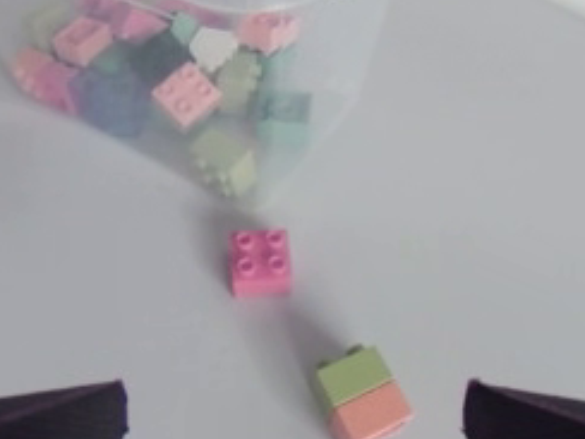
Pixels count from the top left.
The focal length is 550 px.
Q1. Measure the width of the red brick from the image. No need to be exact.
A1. approximately 31 mm

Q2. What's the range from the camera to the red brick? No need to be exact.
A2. approximately 287 mm

